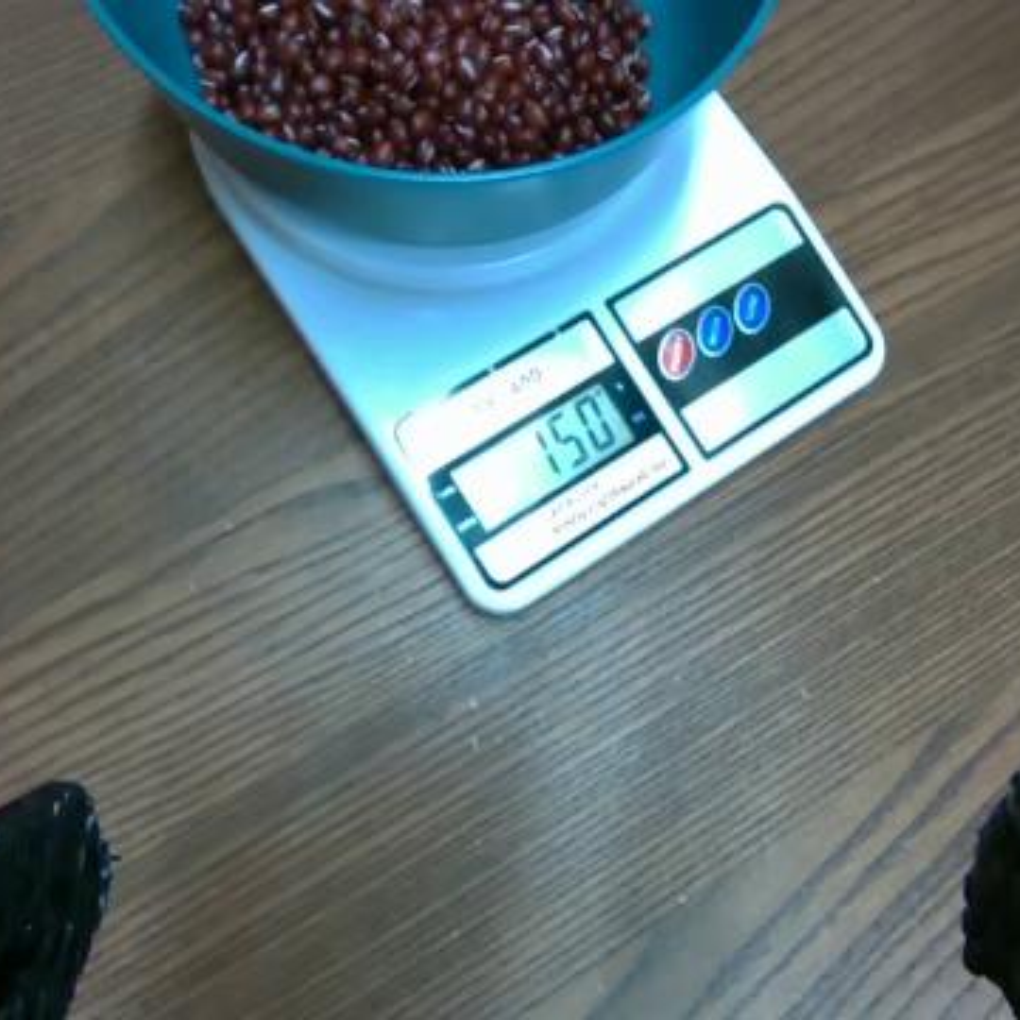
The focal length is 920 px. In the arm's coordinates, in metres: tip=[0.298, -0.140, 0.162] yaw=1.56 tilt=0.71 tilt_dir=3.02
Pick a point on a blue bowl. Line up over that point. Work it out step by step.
Blue bowl: at (412, 208)
Spot straight below the gripper: (494, 781)
Offset right in the image ~ -0.023 m
Offset up in the image ~ 0.126 m
Image right, in the arm's axes = (cos(yaw), sin(yaw)) = (cos(1.56), sin(1.56)) = (0.011, 1.000)
Image up, in the arm's axes = (-sin(yaw), cos(yaw)) = (-1.000, 0.011)
Move = offset right * image right + offset up * image up = -0.023 * (0.011, 1.000) + 0.126 * (-1.000, 0.011) = (-0.126, -0.022) m
Target = tip + move = (0.298, -0.140) + (-0.126, -0.022) = (0.172, -0.162) m
Distance to move = sqrt((-0.126)**2 + (-0.022)**2) = 0.128 m
Lined up to begin with (within 0.02 m)? 0.128 >= 0.02, so no
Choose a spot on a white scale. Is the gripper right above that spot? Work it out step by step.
White scale: at (573, 366)
Spot straight below the gripper: (494, 781)
Offset right in the image ~ 0.020 m
Offset up in the image ~ 0.116 m
Image right, in the arm's axes = (cos(yaw), sin(yaw)) = (cos(1.56), sin(1.56)) = (0.011, 1.000)
Image up, in the arm's axes = (-sin(yaw), cos(yaw)) = (-1.000, 0.011)
Move = offset right * image right + offset up * image up = 0.020 * (0.011, 1.000) + 0.116 * (-1.000, 0.011) = (-0.116, 0.021) m
Target = tip + move = (0.298, -0.140) + (-0.116, 0.021) = (0.182, -0.119) m
Distance to move = sqrt((-0.116)**2 + 0.021**2) = 0.118 m
Lined up (within 0.02 m)? 0.118 >= 0.02, so no
